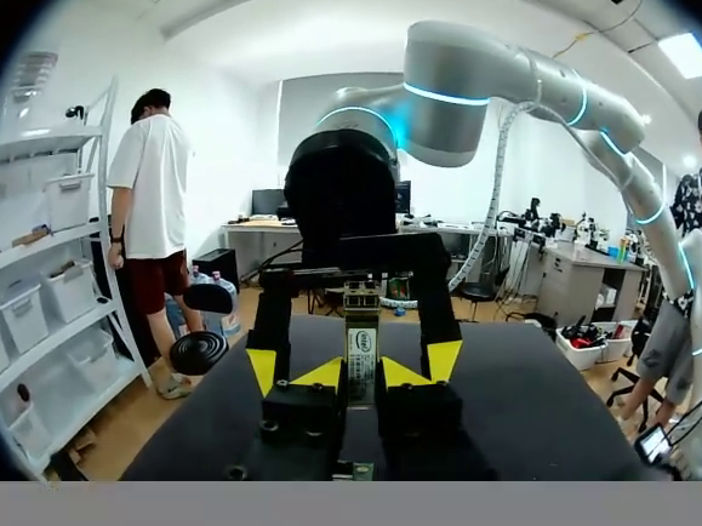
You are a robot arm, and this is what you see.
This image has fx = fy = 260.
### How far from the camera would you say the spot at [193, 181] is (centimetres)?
203.0 centimetres

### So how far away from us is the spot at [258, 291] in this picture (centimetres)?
271.2 centimetres

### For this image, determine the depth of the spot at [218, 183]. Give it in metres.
2.412 metres

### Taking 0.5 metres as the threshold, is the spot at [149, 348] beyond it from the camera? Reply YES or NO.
YES

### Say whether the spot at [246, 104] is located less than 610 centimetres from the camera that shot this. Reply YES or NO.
YES

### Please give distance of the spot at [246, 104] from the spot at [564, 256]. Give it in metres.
3.651 metres

